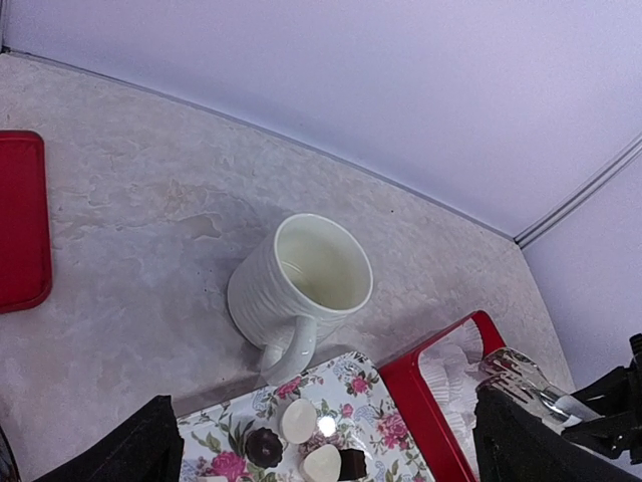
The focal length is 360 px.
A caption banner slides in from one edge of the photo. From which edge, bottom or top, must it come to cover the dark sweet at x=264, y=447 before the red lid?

bottom

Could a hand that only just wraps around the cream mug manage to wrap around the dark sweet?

yes

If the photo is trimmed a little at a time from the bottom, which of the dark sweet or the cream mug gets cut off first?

the dark sweet

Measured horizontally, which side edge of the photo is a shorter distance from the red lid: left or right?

left

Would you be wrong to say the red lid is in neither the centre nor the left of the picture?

yes

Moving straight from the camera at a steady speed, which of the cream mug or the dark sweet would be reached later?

the cream mug

